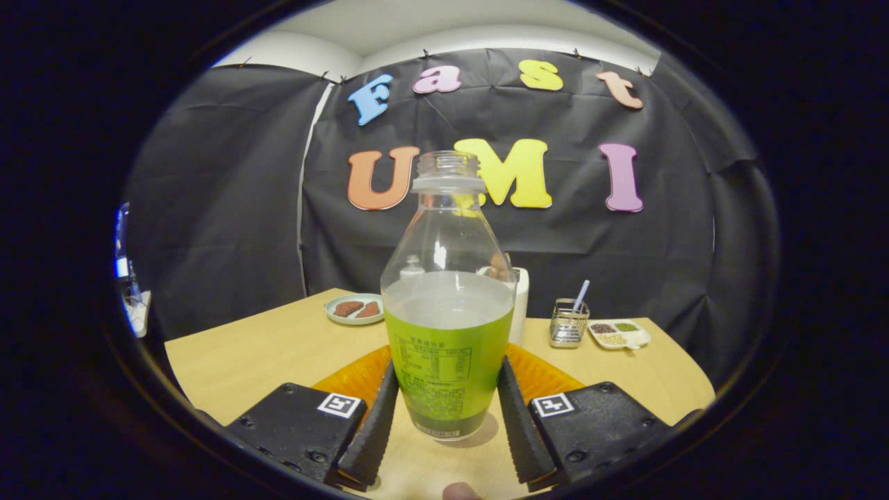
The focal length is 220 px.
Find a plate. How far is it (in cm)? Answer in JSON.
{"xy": [365, 297], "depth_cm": 66.3}
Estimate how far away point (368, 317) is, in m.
0.504
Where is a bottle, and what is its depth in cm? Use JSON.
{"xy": [449, 303], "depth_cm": 9.1}
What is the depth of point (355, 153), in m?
0.792
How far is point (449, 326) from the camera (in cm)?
8.9
